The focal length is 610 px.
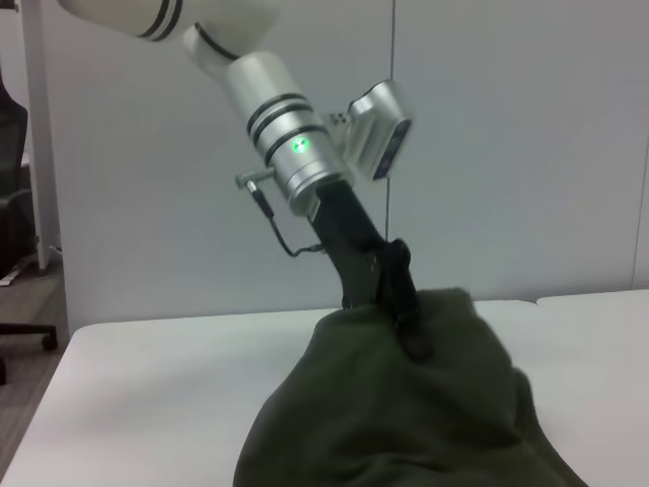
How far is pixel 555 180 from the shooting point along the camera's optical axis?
87.6 cm

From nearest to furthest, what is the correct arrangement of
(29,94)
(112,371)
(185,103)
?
(112,371)
(185,103)
(29,94)

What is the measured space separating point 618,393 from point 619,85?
48.0 cm

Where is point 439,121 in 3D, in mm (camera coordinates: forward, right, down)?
(815, 144, -164)

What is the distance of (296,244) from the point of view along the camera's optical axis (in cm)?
80.3

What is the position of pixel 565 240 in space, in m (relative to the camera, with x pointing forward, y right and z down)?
(0.902, 0.342, -0.006)

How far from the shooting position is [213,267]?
0.783 m

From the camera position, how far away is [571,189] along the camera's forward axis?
886 millimetres

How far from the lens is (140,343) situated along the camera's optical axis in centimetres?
69.6

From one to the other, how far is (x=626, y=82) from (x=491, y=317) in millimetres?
387

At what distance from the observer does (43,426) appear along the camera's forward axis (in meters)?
0.514

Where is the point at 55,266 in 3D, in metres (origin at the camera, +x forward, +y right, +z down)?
(3.363, -1.493, 0.114)

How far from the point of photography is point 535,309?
83.4 centimetres

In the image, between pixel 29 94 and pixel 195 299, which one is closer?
pixel 195 299

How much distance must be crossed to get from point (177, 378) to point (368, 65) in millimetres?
443

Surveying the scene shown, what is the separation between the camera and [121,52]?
70.6cm

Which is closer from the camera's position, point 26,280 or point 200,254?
point 200,254

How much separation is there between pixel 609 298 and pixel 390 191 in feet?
1.184

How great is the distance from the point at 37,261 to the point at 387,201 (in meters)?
3.068

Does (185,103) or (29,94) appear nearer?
(185,103)

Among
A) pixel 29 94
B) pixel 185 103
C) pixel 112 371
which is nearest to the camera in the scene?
pixel 112 371

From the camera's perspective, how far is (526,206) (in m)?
0.874

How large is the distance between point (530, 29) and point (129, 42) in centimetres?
50.8
